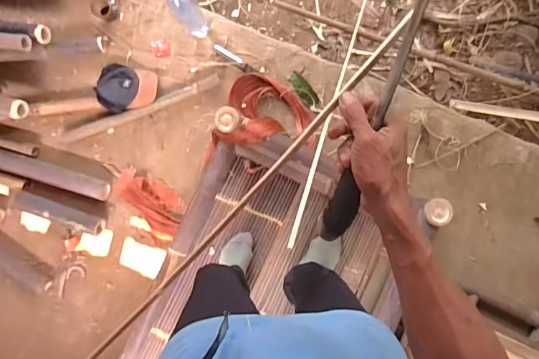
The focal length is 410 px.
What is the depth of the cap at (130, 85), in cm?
162.4
